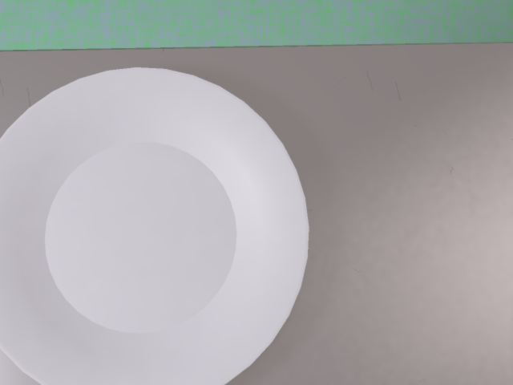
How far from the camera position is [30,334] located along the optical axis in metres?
0.555

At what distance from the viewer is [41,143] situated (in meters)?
0.581

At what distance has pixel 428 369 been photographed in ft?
1.851

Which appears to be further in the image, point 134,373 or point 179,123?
point 179,123

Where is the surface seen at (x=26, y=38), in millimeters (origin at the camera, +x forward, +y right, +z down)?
(1606, -494, -332)

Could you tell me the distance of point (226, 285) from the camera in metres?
0.571

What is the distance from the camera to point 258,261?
1.866ft

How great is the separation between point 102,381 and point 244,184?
0.181 m

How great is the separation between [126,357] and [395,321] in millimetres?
206

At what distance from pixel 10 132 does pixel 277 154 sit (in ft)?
0.676

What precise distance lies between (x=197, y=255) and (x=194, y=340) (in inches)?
2.54

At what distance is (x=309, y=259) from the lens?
0.579 metres

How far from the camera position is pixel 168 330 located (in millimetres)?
566

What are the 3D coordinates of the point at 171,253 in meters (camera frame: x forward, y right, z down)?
(0.577, -0.065, 0.047)

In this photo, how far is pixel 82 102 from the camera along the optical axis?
583mm

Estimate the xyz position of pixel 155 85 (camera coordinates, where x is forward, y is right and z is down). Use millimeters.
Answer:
(583, -79, -84)

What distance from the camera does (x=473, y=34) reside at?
1.599 metres

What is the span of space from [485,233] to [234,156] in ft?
0.671

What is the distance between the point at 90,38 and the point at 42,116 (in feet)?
3.539
